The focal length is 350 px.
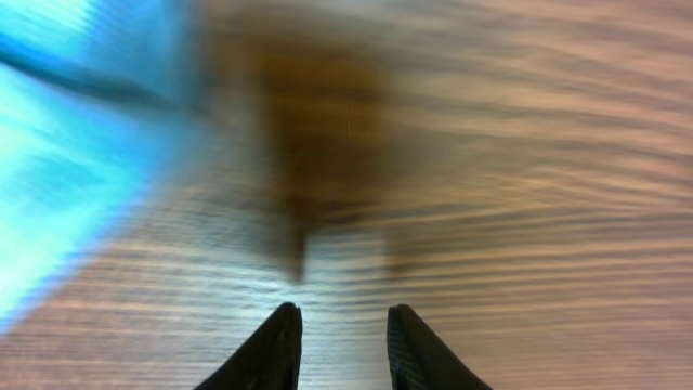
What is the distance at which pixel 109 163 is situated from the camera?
0.090 m

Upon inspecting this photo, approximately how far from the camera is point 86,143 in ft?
0.287

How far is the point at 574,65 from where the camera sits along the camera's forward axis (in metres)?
0.090

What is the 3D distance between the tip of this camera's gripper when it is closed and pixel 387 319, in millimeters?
25

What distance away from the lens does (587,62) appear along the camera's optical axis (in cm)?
9.0

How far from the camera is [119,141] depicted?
88 mm

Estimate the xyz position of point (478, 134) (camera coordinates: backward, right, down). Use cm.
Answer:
(-9.5, 3.6, -1.6)

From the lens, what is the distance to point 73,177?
9.0 centimetres

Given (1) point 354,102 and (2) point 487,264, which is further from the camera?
(2) point 487,264

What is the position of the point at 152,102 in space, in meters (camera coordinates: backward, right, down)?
(-0.085, -0.047, -0.022)

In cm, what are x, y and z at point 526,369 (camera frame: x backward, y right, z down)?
(-12.8, 6.8, 6.5)

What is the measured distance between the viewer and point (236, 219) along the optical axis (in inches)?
3.86

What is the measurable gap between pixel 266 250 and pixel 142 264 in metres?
0.036

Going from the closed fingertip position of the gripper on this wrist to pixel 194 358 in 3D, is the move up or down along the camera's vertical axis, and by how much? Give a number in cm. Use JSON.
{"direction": "down", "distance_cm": 1.9}

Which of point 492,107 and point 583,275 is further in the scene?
point 583,275

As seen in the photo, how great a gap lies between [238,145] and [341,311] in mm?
60

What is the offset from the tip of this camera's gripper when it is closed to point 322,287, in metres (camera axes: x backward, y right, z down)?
(-0.014, -0.006, -0.006)

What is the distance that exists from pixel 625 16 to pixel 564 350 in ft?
0.358

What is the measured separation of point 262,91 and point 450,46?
0.048m

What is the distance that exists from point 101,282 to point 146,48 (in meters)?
0.068

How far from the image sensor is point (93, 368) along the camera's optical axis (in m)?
0.113

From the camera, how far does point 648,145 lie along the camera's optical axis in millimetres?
100

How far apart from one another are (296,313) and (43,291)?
0.243 feet

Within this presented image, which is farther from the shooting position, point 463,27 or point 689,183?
point 689,183

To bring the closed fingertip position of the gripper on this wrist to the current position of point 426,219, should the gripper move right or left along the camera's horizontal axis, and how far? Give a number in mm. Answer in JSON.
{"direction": "right", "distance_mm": 24}
